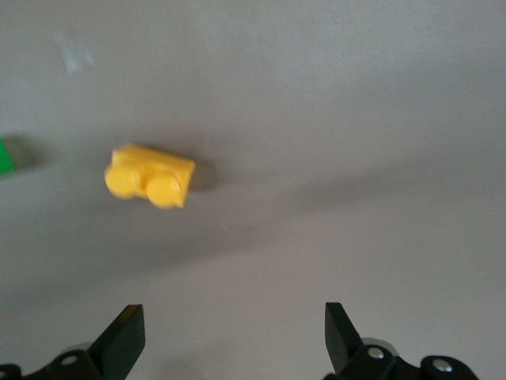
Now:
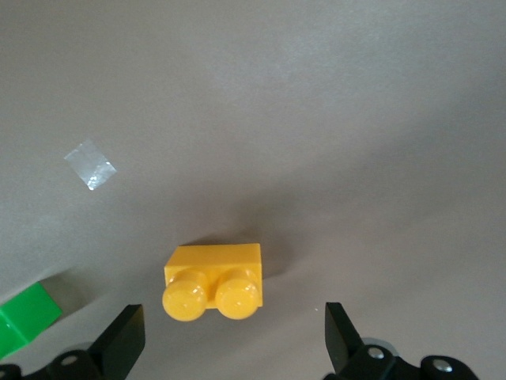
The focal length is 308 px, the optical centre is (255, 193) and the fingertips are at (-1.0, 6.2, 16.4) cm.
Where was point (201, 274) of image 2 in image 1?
[140, 166]
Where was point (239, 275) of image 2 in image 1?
[170, 175]
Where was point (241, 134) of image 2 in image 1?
[206, 70]
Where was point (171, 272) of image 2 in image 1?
[119, 159]
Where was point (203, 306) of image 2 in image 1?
[135, 187]
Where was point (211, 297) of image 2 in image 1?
[144, 185]
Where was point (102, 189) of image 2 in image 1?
[77, 75]
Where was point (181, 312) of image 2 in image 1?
[117, 186]
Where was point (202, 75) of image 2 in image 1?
[187, 10]
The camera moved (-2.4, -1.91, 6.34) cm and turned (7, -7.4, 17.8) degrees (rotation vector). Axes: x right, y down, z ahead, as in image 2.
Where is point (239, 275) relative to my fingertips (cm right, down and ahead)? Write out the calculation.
In image 1: (170, 175)
Lens distortion: small
Corrected for the turn = (170, 175) rotated by (-7, 7.4, -17.8) degrees = (215, 232)
Parallax in y = 232 - 275 = -43 px
Pixels from centre = 232 - 193 = 39 px
Depth = (focal length * move down - pixels from centre * move ahead) / parallax = (308 * (-1.91) - 39 * 6.34) / (-43) = (-588.28 - 247.26) / (-43) = -835.54 / (-43) = 19.4 cm
Right of the camera = (x - centre x) * depth / focal length = (239 - 255) * 19.4 / 308 = -1.0 cm
Down from the camera = (y - centre y) * depth / focal length = (275 - 193) * 19.4 / 308 = 5.2 cm
Offset = (right, down, depth) - fingertips = (-1.0, 5.2, 19.4) - (-1.0, 6.2, 16.4) = (0.0, -1.0, 3.0) cm
Would the fingertips close on that exact spot? no
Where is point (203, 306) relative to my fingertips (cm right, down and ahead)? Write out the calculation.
In image 1: (135, 187)
Lens distortion: small
Corrected for the turn = (135, 187) rotated by (-7, 7.4, -17.8) degrees = (187, 254)
Parallax in y = 254 - 306 = -52 px
Pixels from centre = 254 - 193 = 61 px
Depth = (focal length * move down - pixels from centre * move ahead) / parallax = (308 * (-1.91) - 61 * 6.34) / (-52) = (-588.28 - 386.74) / (-52) = -975.02 / (-52) = 18.8 cm
Right of the camera = (x - centre x) * depth / focal length = (203 - 255) * 18.8 / 308 = -3.2 cm
Down from the camera = (y - centre y) * depth / focal length = (306 - 193) * 18.8 / 308 = 6.9 cm
Offset = (right, down, depth) - fingertips = (-3.2, 6.9, 18.8) - (-1.0, 6.2, 16.4) = (-2.2, 0.7, 2.4) cm
Would the fingertips close on that exact spot? no
